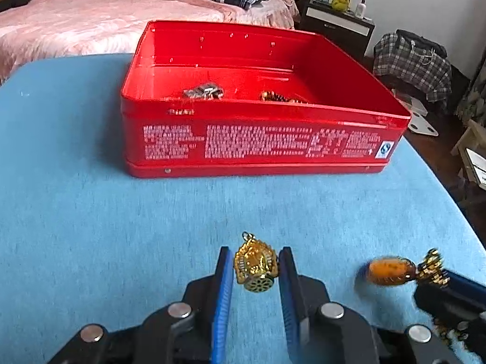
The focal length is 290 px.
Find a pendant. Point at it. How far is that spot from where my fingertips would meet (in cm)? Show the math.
Where the fingertips would meet: at (255, 263), depth ≈ 13.1 cm
Pendant: at (255, 268), depth ≈ 12.0 cm
Ahead = object depth - fingertip depth = 12.0 - 13.1 = -1.1 cm
Right of the fingertips ≈ 0.0 cm
Down from the fingertips ≈ -0.1 cm
Distance = √(ahead² + right² + down²) = √((-1.1)² + 0.0² + (-0.1)²) = 1.1 cm
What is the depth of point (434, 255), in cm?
15.3
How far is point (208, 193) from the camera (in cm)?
21.2
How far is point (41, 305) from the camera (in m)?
0.12
